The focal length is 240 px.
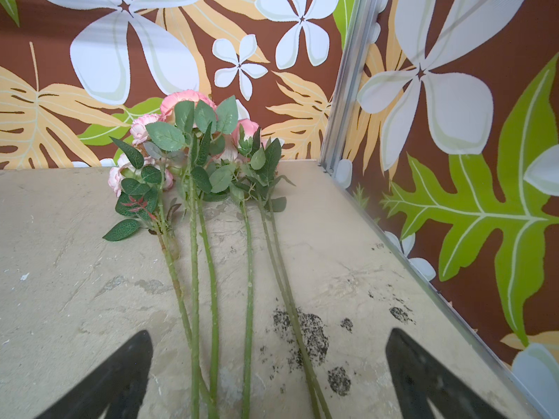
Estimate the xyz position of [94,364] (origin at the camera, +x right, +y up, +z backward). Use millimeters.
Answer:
(-143, -111, -173)

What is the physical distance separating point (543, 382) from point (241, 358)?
0.948 feet

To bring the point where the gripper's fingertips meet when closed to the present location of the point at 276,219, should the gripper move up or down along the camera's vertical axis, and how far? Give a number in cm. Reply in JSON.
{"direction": "up", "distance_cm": 3.7}

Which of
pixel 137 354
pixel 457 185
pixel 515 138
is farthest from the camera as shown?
pixel 457 185

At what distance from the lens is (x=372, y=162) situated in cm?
44.7

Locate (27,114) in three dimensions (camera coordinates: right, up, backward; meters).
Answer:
(-0.409, 0.143, -0.358)

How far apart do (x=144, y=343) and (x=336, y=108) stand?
0.497 m

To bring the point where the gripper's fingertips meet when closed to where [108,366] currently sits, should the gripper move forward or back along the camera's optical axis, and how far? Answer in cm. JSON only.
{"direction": "back", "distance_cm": 2.4}

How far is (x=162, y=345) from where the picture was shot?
0.190m

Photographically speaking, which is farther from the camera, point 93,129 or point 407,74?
point 93,129

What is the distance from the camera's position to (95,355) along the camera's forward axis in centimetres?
17.8

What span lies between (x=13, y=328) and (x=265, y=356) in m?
0.210

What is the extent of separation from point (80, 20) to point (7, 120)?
0.645 ft

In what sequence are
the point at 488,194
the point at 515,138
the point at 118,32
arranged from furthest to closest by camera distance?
the point at 118,32
the point at 488,194
the point at 515,138

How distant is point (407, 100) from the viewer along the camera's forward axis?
362 mm

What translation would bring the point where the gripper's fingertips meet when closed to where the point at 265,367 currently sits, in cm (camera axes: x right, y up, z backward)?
(-0.7, -6.8, -9.4)

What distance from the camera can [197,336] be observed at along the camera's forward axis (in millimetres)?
183

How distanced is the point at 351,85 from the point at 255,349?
456mm

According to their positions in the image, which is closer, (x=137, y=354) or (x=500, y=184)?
(x=137, y=354)

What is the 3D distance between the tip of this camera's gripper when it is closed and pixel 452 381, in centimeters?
6.0

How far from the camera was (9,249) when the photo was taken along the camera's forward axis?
240 millimetres

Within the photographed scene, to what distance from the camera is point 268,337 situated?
8.20 inches

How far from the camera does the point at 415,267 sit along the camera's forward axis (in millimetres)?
373

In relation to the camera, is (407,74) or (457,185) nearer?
(457,185)

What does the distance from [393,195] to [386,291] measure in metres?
0.187

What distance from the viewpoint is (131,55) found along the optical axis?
35.9 centimetres

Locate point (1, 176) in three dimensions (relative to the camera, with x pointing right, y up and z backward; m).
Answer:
(-0.428, 0.048, -0.339)
